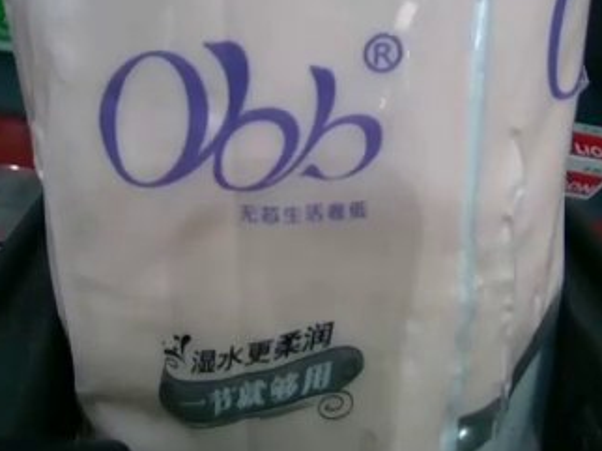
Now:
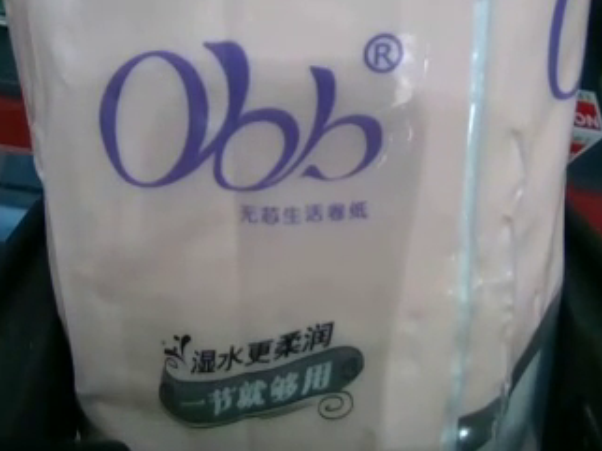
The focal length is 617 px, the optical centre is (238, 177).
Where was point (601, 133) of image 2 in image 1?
out of view
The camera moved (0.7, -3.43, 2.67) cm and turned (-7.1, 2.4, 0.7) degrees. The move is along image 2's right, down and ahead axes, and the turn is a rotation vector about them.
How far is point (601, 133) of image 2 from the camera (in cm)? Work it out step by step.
Same point in image 1: out of view, so can't triangulate
Depth by eye ≈ 40.2 cm
